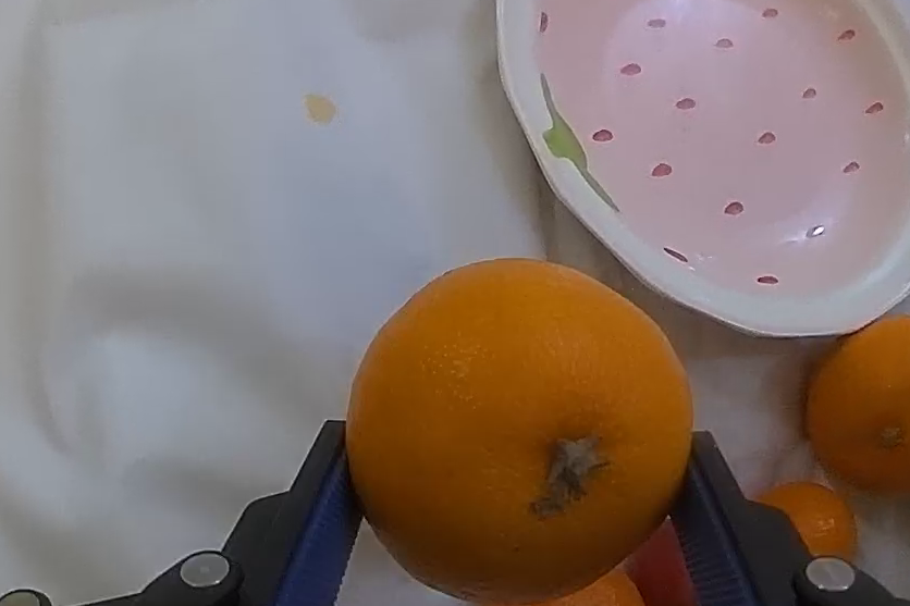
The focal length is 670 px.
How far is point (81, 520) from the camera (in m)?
0.147
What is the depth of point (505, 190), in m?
0.203
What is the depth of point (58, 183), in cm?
17.0
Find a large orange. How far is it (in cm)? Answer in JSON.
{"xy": [516, 430], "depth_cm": 9.2}
